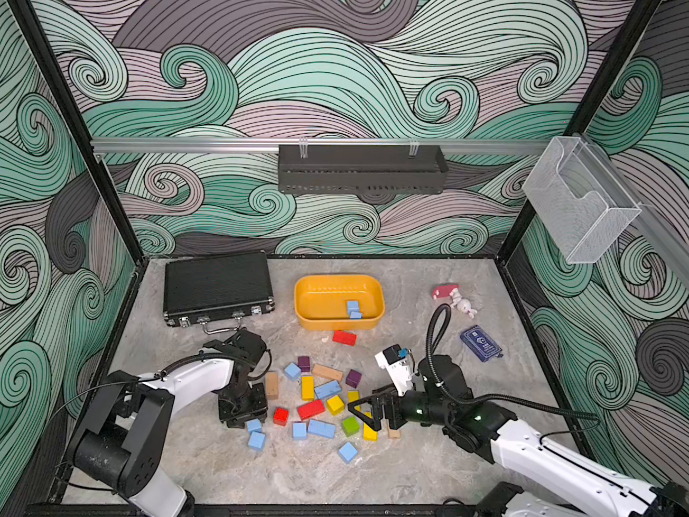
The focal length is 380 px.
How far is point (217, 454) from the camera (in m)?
0.848
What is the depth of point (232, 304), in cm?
103.2
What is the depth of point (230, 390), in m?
0.731
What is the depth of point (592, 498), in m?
0.458
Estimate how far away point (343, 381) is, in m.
0.957
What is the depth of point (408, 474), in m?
0.821
